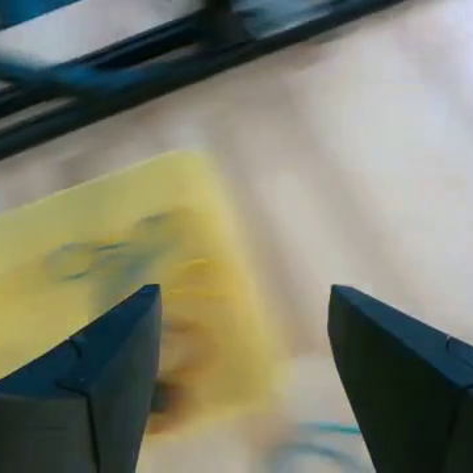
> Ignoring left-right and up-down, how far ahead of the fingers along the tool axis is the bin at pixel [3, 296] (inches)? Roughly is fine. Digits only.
9
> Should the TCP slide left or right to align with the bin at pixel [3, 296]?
left
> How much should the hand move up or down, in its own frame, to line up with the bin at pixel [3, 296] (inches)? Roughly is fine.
down by 5
